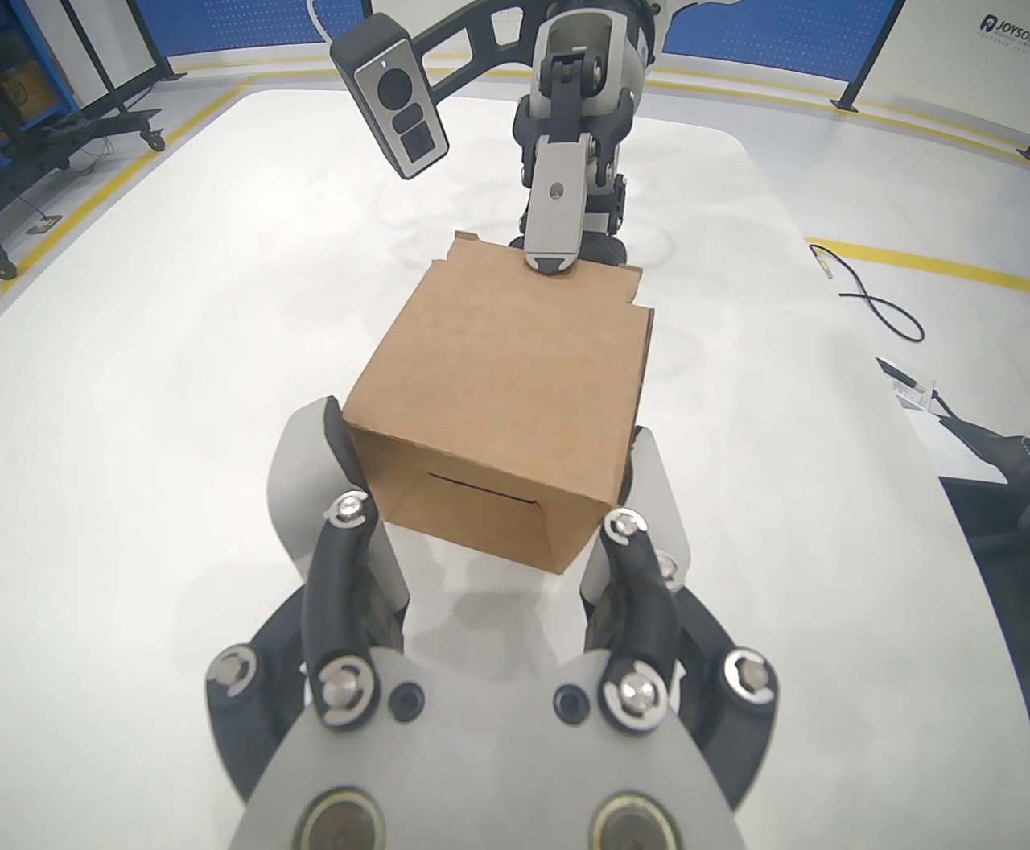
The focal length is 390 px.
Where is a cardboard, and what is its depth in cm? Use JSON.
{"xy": [492, 411], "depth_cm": 11.1}
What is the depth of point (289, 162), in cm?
34.5
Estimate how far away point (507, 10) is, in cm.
19.0
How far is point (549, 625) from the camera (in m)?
0.153
